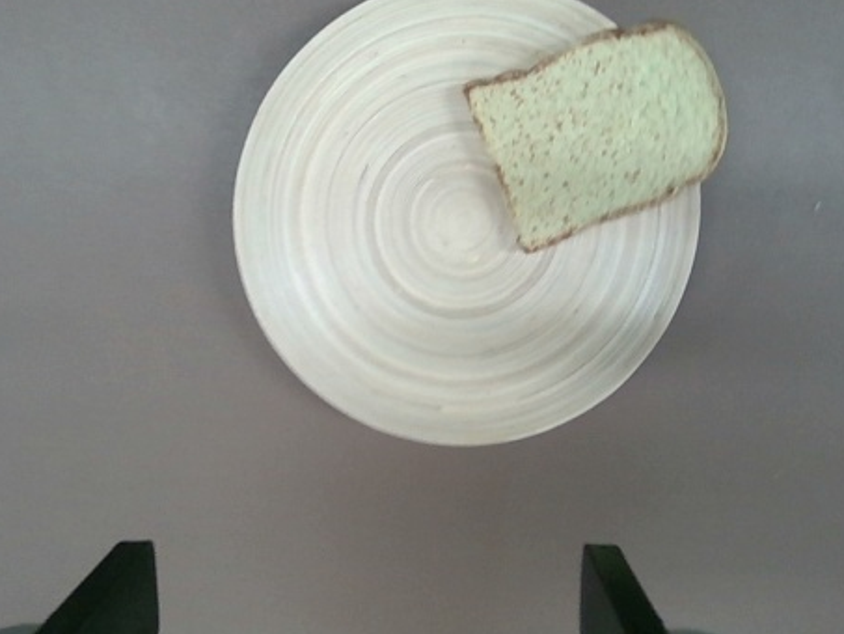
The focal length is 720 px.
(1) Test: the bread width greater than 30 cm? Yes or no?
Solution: no
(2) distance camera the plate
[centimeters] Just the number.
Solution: 50.2
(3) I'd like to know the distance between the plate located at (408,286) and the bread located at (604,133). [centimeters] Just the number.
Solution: 16.2
